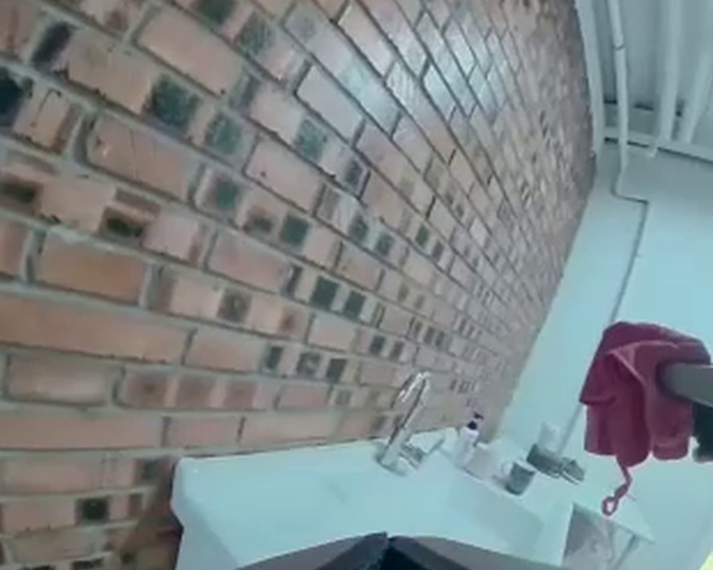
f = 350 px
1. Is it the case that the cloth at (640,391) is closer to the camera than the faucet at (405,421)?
yes
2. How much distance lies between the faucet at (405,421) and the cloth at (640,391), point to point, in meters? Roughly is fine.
~0.62 m
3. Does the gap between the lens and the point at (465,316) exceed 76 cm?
yes
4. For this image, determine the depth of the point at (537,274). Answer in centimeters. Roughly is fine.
~145 cm
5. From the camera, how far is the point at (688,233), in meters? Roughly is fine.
~1.53 m
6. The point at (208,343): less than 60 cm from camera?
yes
